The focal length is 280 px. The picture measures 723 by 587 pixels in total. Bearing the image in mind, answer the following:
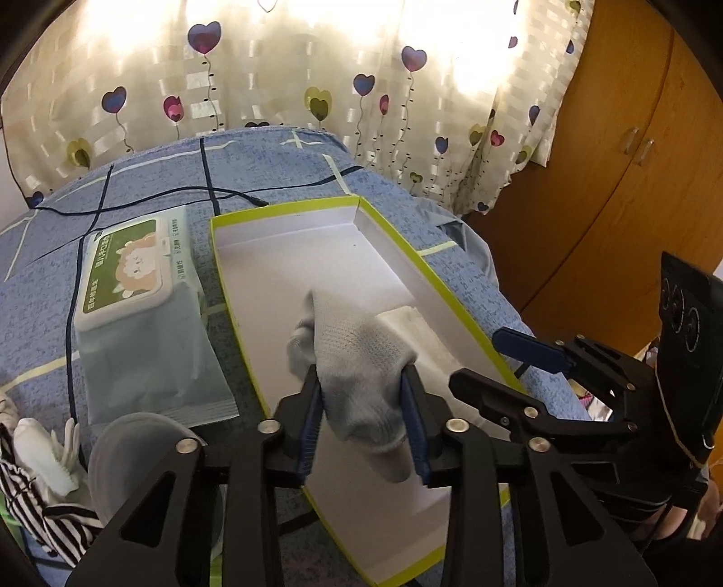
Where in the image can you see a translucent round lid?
(135, 446)

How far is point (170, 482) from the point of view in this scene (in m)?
0.050

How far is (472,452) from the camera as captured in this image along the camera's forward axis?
0.063 metres

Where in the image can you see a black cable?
(143,200)

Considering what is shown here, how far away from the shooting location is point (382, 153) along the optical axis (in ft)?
2.068

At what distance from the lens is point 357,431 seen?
10.7 cm

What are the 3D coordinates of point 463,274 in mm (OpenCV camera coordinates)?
(112, -31, 283)

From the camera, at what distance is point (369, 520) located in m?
0.124

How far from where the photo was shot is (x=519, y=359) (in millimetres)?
166

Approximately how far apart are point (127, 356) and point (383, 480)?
0.157 meters

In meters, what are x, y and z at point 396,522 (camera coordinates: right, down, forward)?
(0.022, 0.130, 0.126)

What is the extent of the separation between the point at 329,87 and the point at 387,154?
26.2cm

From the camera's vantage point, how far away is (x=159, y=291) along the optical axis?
11.3cm

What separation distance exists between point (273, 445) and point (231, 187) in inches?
12.58

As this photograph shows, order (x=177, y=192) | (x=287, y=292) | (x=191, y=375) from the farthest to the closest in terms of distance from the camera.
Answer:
(x=177, y=192) > (x=287, y=292) > (x=191, y=375)

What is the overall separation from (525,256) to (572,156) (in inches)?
15.48

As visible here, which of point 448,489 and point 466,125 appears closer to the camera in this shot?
point 448,489

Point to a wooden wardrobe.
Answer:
[609, 180]

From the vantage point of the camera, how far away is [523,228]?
2.603 ft

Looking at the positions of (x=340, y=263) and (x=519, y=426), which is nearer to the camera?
(x=519, y=426)

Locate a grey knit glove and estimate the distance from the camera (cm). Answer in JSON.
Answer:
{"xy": [356, 361], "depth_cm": 11.0}

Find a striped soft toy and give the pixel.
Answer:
[27,487]
